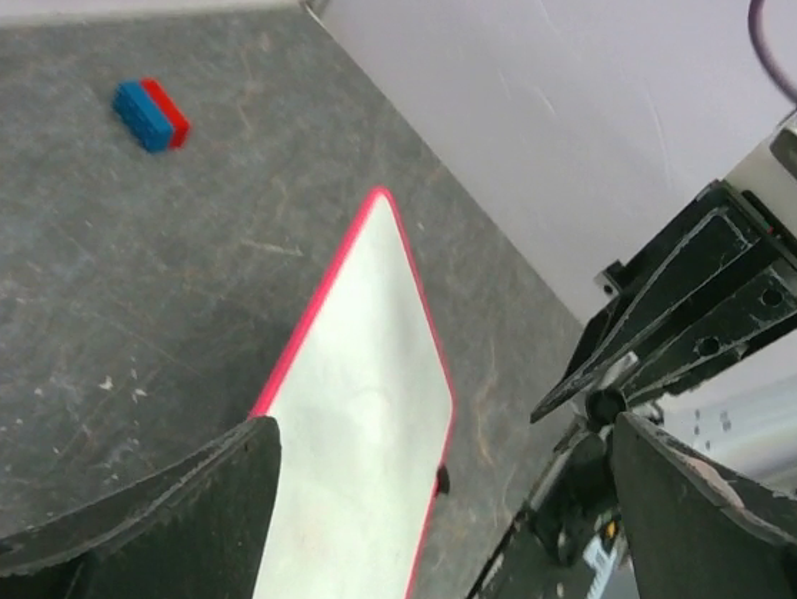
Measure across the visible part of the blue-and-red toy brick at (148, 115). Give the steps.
True size ≈ 5.1 cm
Edges: (130, 130), (170, 99)
Size in the image = sqrt((170 - 130)^2 + (130 - 99)^2) = 51 px
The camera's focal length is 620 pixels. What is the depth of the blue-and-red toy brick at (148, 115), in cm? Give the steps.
Distance = focal length * true size / size in the image = 620 * 5.1 / 51 = 62.0 cm
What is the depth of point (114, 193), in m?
0.57
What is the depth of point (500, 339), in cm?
81.0
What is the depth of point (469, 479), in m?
0.66
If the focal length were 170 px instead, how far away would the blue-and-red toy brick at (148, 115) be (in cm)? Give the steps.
Distance = focal length * true size / size in the image = 170 * 5.1 / 51 = 17.0 cm
